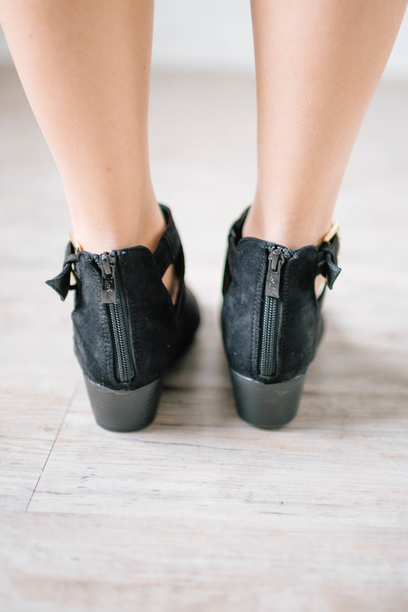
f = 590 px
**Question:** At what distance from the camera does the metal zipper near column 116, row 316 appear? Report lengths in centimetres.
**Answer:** 42.0

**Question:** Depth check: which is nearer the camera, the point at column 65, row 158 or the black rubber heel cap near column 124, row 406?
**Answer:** point at column 65, row 158

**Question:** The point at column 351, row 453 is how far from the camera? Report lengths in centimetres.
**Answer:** 45.6

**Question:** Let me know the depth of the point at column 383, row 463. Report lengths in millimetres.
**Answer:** 449

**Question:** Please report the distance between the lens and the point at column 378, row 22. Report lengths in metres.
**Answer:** 0.345

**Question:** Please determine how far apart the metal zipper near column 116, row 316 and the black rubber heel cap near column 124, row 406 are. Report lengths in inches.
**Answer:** 2.9

